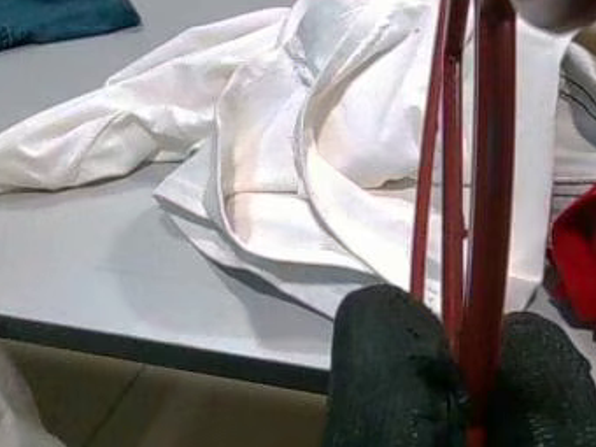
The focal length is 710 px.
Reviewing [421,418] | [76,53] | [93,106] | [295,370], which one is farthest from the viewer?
[76,53]

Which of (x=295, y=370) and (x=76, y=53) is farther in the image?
(x=76, y=53)

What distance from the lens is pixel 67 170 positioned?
16.37 inches

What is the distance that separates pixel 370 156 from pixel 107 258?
0.140 m

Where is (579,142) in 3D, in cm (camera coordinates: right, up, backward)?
(12.1, 3.5, -29.5)

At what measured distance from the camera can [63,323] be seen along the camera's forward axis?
323 mm

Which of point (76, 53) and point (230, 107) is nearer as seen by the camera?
point (230, 107)

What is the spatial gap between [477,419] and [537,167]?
23.2 centimetres

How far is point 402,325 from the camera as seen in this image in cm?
7.6

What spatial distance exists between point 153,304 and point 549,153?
18.5cm

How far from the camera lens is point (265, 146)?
33.0 cm

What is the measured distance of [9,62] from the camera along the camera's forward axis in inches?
23.92

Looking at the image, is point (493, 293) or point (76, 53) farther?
point (76, 53)

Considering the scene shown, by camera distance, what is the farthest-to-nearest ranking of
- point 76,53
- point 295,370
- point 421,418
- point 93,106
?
point 76,53
point 93,106
point 295,370
point 421,418

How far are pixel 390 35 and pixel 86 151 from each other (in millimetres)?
188

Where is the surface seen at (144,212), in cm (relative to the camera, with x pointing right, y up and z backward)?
(-7.8, 0.5, -38.7)

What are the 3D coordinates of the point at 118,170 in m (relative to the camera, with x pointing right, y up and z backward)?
(-0.099, 0.029, -0.421)

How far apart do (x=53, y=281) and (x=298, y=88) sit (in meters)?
0.146

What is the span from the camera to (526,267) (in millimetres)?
281

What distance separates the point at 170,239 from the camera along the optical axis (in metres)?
0.362

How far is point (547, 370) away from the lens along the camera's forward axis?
0.071 metres

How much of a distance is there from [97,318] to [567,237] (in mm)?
204

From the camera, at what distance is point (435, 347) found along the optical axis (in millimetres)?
74
